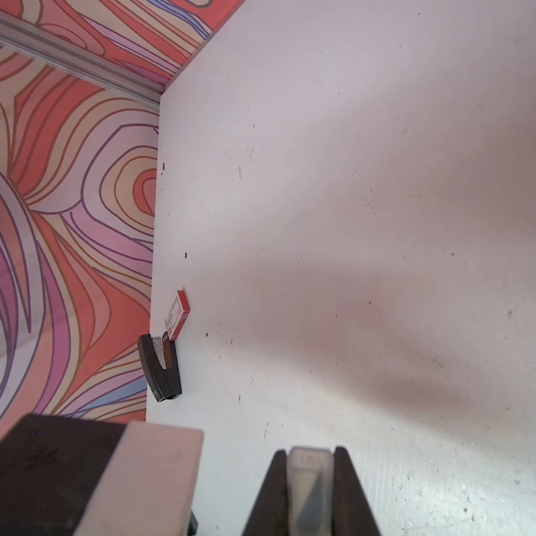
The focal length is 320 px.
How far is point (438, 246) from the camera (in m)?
0.218
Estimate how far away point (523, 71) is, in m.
0.186
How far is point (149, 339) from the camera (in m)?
0.501
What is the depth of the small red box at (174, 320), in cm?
52.6
